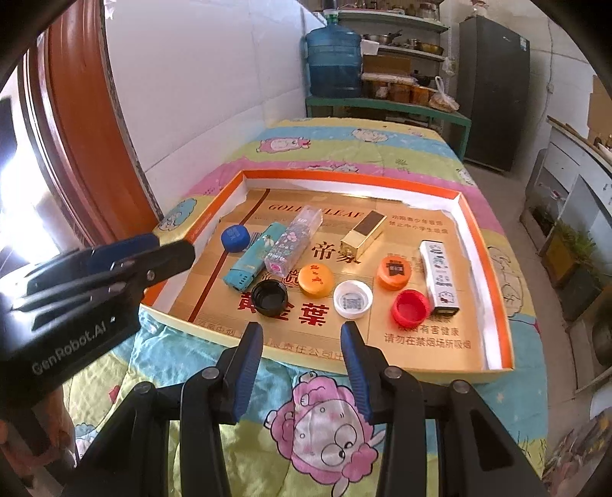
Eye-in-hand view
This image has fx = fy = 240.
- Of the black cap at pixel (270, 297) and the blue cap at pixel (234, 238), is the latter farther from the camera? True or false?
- True
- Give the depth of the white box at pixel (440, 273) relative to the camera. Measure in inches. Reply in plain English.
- The distance from the camera to the white box at pixel (440, 273) is 7.2 in.
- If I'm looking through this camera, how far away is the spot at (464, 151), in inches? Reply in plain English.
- Measured from the camera, the spot at (464, 151) is 33.7 in away.
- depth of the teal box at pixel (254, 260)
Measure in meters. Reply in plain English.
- Relative to the camera, the teal box at pixel (254, 260) sits at a depth of 0.209 m.
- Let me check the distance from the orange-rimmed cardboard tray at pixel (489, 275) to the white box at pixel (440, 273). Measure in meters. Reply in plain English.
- Measured point to point, the orange-rimmed cardboard tray at pixel (489, 275) and the white box at pixel (440, 273) are 0.050 m apart.
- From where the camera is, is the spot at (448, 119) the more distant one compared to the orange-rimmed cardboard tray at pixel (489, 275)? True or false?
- True
